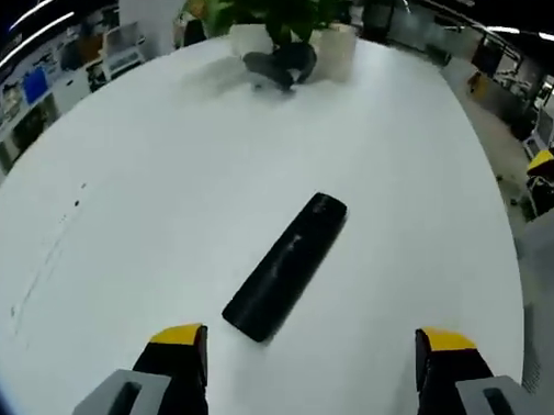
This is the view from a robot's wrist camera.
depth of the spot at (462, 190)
About 26.5 centimetres from the camera.
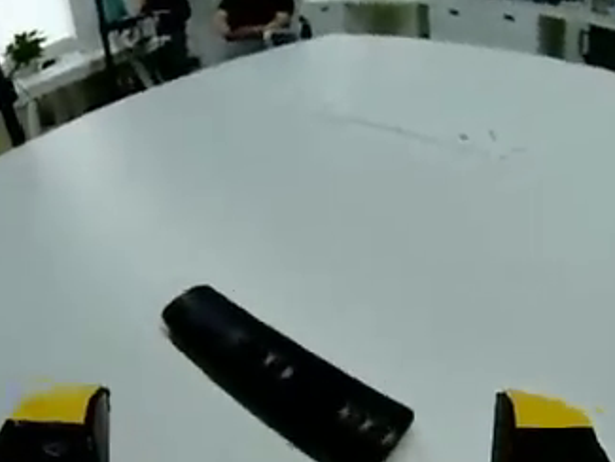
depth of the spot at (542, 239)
About 25.7 centimetres from the camera.
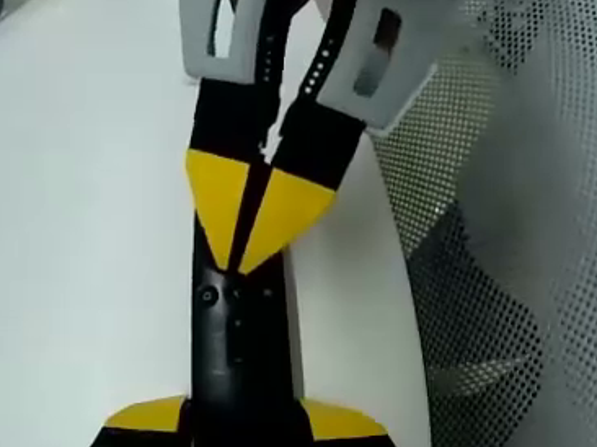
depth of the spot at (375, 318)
About 14.9 centimetres from the camera.
